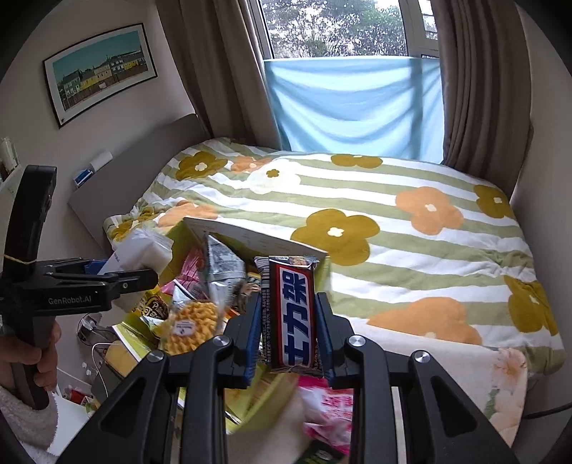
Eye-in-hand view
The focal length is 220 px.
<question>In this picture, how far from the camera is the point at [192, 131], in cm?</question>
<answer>Somewhere near 130.6 cm.</answer>
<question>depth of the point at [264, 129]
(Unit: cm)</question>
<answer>Close to 136.5 cm.</answer>
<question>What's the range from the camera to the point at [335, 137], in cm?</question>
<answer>Roughly 130.8 cm from the viewpoint.</answer>
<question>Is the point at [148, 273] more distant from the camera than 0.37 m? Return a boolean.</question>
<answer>False</answer>
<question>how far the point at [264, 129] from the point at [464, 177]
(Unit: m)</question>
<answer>It's about 1.279 m.</answer>
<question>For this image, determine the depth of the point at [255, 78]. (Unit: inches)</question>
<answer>Maybe 41.3 in.</answer>
